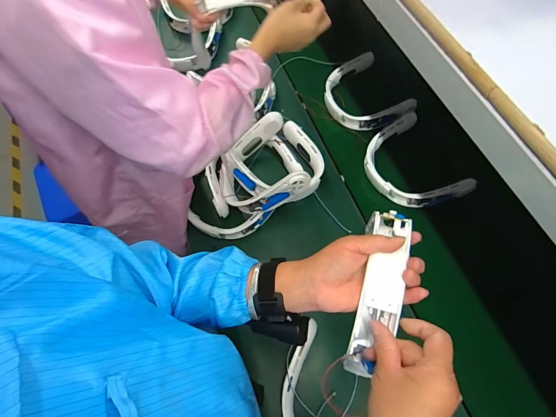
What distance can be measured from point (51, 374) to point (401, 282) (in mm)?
310

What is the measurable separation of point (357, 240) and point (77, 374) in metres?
0.270

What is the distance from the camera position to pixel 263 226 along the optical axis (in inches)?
29.97

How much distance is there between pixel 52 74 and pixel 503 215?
92.3cm

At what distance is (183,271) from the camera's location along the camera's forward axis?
409 millimetres

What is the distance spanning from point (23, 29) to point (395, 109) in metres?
0.758

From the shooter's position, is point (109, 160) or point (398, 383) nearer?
point (398, 383)

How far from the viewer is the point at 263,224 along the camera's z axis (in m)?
0.762

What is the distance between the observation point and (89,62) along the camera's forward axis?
1.088 feet

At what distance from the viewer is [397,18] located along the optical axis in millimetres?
426

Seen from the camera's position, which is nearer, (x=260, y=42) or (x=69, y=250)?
(x=69, y=250)

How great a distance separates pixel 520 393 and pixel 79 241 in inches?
32.42

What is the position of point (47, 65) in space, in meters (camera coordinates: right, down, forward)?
(-0.241, -0.149, 0.340)

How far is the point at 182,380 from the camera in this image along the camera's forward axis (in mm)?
276

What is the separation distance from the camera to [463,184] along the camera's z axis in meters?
0.738

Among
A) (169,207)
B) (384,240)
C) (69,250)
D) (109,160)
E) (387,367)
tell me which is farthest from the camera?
(169,207)

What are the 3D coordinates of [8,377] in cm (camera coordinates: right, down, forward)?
(-13.6, 8.5, 16.4)

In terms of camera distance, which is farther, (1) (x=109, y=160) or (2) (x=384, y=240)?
(1) (x=109, y=160)

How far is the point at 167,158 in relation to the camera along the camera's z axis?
1.523ft

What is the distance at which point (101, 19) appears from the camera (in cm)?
32.5

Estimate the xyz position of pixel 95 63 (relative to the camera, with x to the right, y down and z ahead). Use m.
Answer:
(-0.187, -0.149, 0.334)

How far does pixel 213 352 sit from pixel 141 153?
283 mm

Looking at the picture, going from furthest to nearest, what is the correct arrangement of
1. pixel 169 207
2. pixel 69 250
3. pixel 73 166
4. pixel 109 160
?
pixel 169 207
pixel 109 160
pixel 73 166
pixel 69 250
